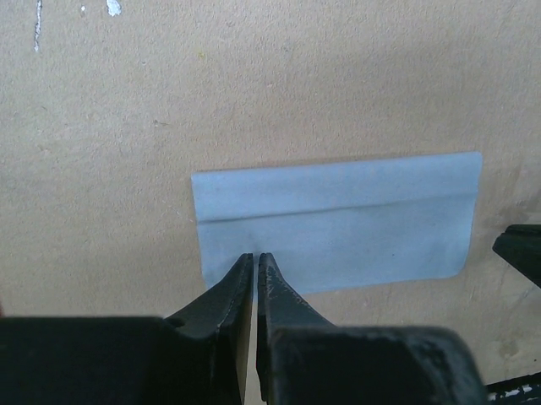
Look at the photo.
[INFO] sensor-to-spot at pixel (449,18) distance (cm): 15
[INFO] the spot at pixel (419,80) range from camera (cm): 15
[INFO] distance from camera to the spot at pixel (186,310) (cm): 8
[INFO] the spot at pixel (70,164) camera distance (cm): 14
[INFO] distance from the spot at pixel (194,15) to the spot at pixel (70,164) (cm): 8
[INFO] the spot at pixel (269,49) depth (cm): 14
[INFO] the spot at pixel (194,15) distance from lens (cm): 13
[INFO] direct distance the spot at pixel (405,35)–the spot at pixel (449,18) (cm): 2
